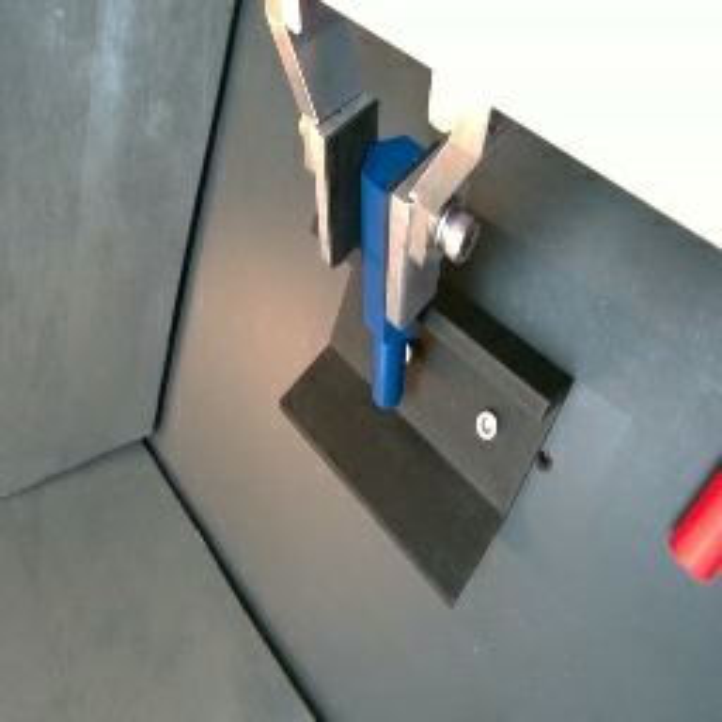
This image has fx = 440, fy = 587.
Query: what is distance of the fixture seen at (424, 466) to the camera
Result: Roughly 22.1 centimetres.
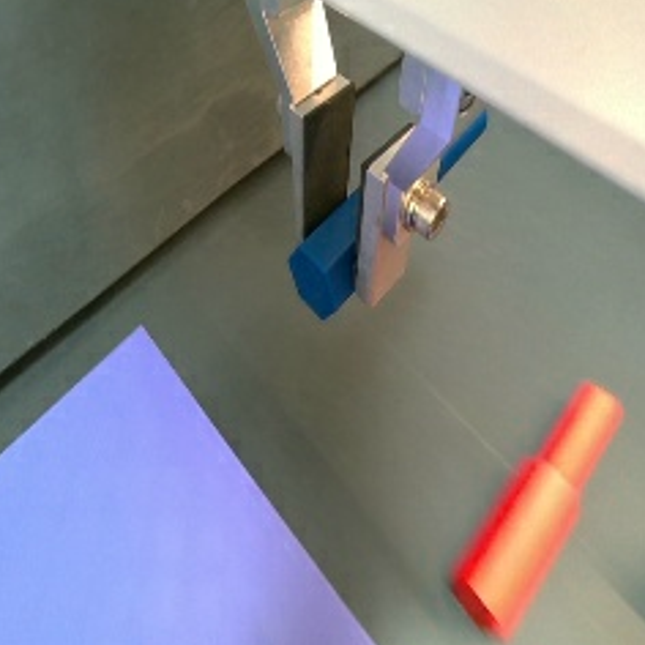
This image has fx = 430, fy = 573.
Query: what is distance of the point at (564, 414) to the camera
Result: Roughly 21.1 centimetres.
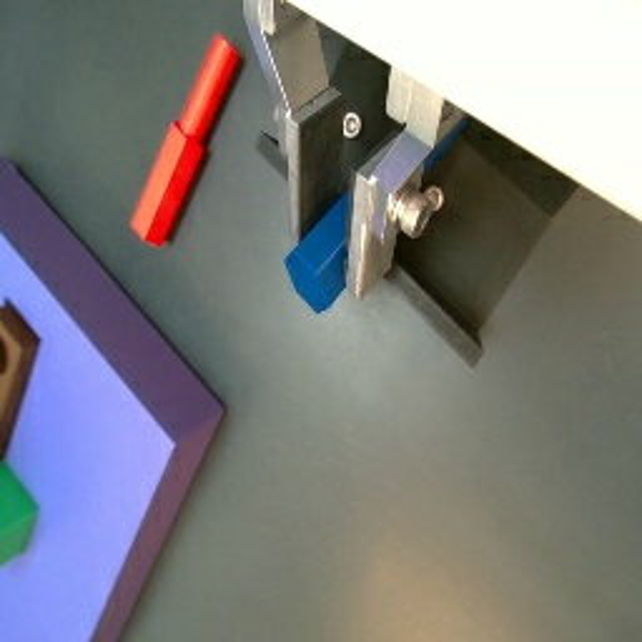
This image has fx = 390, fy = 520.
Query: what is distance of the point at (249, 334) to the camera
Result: Roughly 24.5 centimetres.
